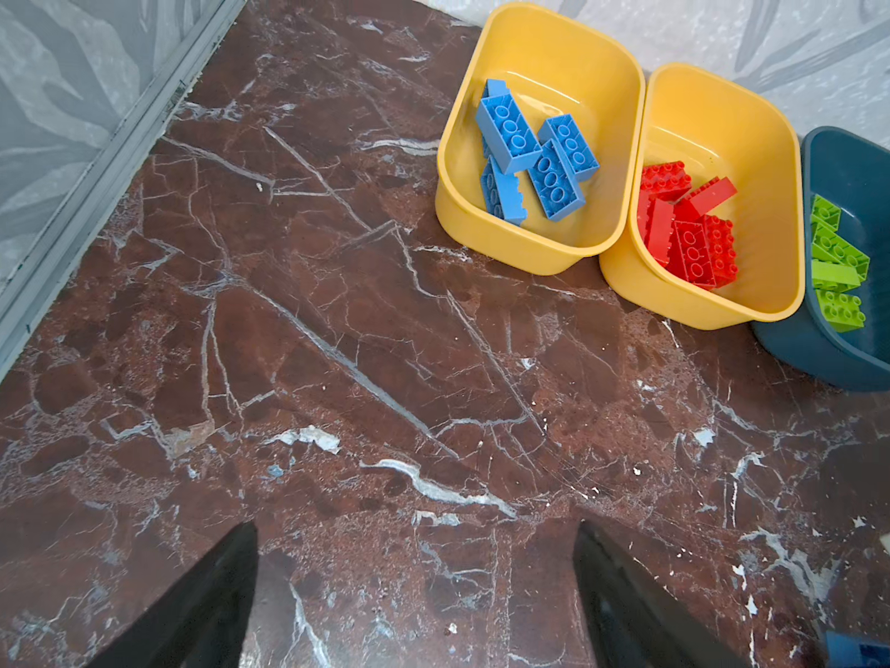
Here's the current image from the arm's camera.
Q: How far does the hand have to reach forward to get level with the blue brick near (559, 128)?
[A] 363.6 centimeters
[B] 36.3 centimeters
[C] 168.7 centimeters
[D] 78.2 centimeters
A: B
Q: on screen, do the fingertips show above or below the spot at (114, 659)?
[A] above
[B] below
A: A
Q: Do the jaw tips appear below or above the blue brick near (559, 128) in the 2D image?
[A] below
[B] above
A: A
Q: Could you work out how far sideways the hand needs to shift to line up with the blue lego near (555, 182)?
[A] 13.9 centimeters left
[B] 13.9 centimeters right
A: B
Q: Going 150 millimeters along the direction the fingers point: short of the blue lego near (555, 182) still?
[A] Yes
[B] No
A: A
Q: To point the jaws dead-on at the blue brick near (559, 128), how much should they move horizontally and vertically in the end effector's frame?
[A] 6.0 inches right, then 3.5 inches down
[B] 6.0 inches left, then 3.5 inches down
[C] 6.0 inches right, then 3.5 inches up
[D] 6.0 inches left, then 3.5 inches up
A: C
